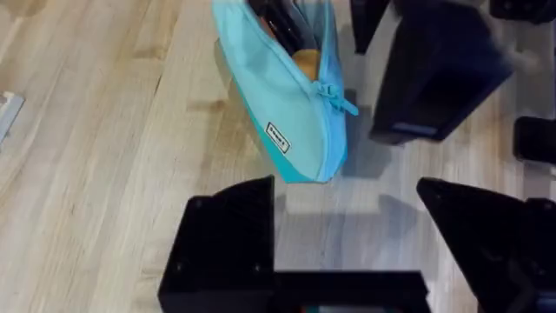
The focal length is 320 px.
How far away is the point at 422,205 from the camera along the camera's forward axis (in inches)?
12.78

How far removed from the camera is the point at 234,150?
35.9 centimetres

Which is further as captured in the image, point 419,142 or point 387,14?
point 387,14

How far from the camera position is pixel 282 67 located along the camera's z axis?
0.288 meters

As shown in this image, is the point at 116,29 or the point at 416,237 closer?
the point at 416,237

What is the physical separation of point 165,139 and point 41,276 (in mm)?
198

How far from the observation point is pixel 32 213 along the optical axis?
0.363 m

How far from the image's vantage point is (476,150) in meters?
0.333

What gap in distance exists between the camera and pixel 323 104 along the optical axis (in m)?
0.269

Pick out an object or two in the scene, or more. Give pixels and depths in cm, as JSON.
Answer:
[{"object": "single light-turquoise bag", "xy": [282, 104], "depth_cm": 29.6}]

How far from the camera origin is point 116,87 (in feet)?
1.302

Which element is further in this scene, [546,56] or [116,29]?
[116,29]

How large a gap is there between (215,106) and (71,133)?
181 millimetres

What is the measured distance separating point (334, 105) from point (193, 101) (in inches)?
7.19

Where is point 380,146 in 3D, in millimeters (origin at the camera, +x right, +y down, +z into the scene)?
(115, -14, 345)

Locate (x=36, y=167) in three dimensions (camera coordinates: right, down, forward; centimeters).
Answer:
(-28.7, 0.9, 37.8)

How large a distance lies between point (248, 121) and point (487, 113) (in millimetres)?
262

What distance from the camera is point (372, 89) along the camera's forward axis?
363 millimetres
